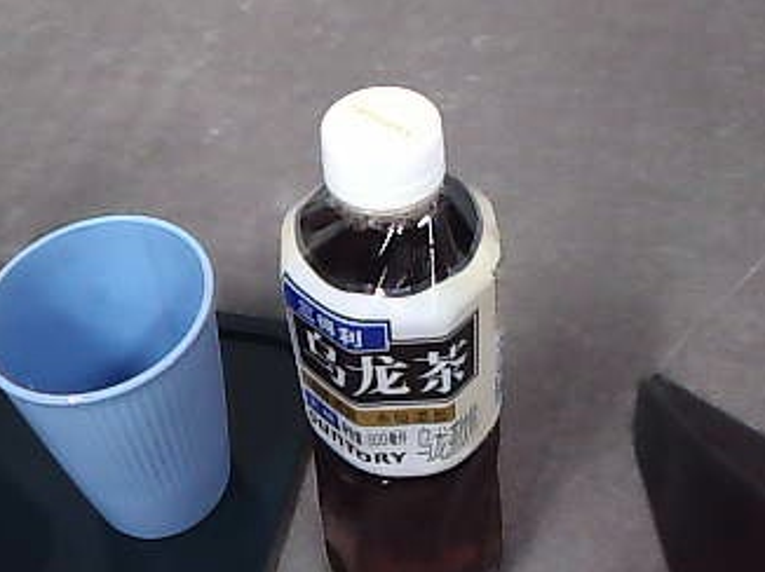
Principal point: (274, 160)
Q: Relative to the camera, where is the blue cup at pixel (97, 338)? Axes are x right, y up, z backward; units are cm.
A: (-6.9, -7.0, -41.3)
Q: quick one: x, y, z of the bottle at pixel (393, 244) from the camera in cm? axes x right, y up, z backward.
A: (3.0, -2.2, -26.9)
